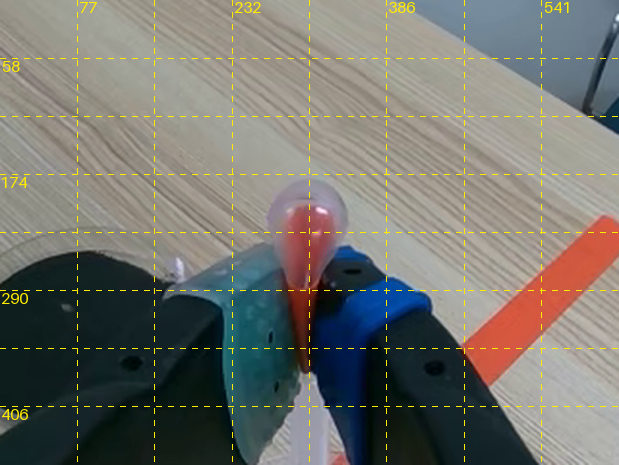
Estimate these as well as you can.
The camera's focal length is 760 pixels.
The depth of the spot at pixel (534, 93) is 425 mm.
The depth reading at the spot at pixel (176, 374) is 88 mm.
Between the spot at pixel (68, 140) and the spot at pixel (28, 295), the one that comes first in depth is the spot at pixel (28, 295).
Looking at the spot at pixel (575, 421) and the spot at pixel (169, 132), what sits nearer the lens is the spot at pixel (575, 421).
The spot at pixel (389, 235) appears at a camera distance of 342 mm.
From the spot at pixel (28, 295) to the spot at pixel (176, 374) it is 234 mm.
